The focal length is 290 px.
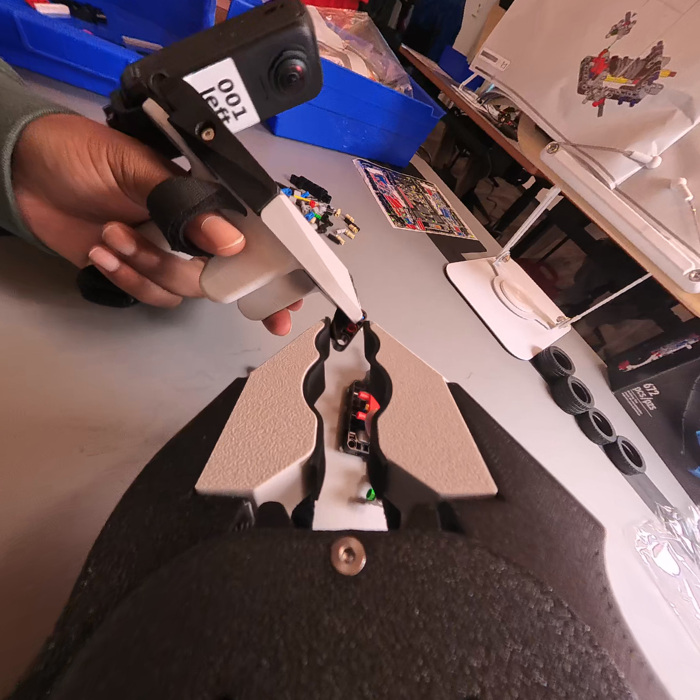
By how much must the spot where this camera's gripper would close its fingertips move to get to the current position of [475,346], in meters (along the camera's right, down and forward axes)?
(0.149, 0.010, 0.196)

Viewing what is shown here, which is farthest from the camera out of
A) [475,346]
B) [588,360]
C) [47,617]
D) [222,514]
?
[588,360]

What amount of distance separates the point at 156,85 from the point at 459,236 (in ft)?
1.51

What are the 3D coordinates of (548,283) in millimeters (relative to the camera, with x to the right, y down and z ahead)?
(1258, -420, 1865)

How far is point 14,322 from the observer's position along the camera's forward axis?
167mm

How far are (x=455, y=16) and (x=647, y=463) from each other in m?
4.33

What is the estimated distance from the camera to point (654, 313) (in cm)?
143.5

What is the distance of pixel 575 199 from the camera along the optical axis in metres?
0.34

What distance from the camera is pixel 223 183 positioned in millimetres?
132

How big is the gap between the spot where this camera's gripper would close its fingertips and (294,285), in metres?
0.05

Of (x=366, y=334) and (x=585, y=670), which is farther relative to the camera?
(x=366, y=334)

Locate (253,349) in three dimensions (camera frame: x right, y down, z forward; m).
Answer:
(-0.073, 0.000, 0.222)

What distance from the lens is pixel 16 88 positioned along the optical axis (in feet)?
0.46

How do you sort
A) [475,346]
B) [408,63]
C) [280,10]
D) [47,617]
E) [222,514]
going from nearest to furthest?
1. [222,514]
2. [47,617]
3. [280,10]
4. [475,346]
5. [408,63]

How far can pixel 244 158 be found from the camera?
124mm

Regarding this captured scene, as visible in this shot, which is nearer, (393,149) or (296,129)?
(296,129)

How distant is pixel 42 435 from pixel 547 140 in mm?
519

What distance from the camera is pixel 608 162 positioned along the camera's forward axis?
0.983 feet

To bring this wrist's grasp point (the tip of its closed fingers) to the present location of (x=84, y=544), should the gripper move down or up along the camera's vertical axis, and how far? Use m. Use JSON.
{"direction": "down", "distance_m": 0.103}

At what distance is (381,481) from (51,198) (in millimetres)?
204

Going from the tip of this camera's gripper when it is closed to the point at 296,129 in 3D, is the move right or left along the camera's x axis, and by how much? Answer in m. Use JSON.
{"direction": "left", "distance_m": 0.076}

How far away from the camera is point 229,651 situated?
40 mm

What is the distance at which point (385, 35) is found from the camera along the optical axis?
2.91 meters

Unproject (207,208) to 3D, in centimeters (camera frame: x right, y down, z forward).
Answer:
(-6.2, -6.2, 12.8)

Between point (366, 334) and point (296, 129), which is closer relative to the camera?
point (366, 334)

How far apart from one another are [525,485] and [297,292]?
14.5 centimetres

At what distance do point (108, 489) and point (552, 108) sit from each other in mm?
507
